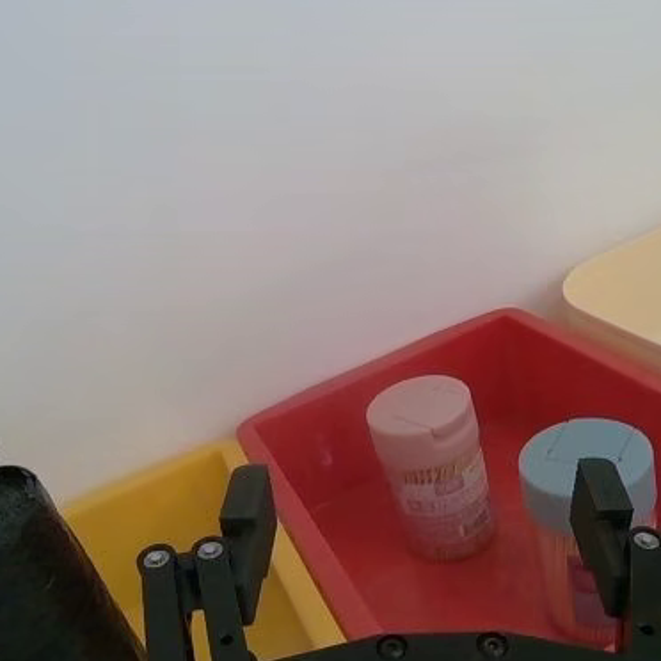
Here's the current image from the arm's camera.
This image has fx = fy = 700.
With the gripper opened to 0.07 m, will the pink-lidded jar at column 423, row 418 fit between the fingers? Answer in JSON. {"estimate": true}
what is distance of the pink-lidded jar at column 423, row 418 to the camera
Report lengths in meters. Roughly is fine. Answer in JSON. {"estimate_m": 0.34}
